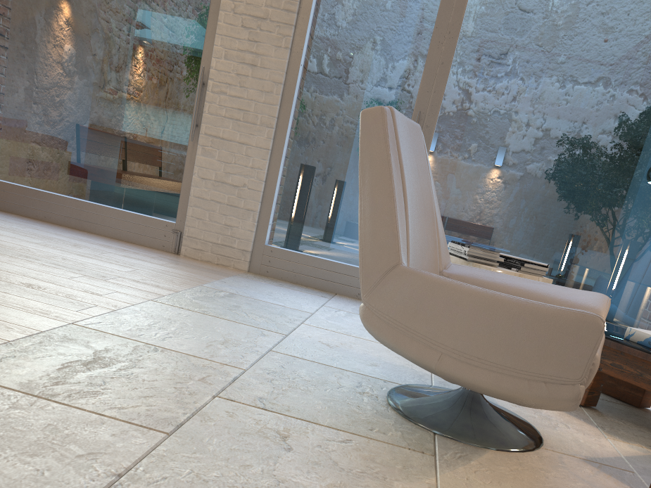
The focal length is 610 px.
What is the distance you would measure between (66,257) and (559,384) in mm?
2931

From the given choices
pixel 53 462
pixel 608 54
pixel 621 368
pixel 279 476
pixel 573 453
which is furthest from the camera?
pixel 608 54

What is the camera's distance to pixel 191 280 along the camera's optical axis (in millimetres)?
3776

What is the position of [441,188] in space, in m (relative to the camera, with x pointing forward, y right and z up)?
(4.48, 0.81, 0.38)

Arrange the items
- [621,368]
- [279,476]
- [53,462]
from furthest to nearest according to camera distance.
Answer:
[621,368]
[279,476]
[53,462]

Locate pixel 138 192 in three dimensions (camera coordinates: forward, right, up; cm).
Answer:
(484, -143, 39)

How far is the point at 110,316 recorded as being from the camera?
8.28 ft

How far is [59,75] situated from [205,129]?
1241mm

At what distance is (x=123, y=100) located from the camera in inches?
190

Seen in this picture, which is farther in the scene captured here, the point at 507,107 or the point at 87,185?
the point at 87,185

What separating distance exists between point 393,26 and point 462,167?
1044 millimetres

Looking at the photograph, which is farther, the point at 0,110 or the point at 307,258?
the point at 0,110

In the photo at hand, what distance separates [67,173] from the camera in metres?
4.92

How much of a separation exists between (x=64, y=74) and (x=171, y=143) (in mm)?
961

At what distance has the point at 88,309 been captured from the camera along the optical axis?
2.56 m

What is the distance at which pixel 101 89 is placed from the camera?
4.85m

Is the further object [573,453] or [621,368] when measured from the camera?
[621,368]

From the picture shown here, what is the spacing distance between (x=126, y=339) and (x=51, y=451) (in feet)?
3.22

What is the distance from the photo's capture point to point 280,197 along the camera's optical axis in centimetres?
467

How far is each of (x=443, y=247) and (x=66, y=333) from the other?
1473mm

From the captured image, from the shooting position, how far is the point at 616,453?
2.18 meters

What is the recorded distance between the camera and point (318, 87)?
4595 millimetres

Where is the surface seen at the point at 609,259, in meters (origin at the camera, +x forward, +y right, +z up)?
(4.33, 1.95, -0.12)
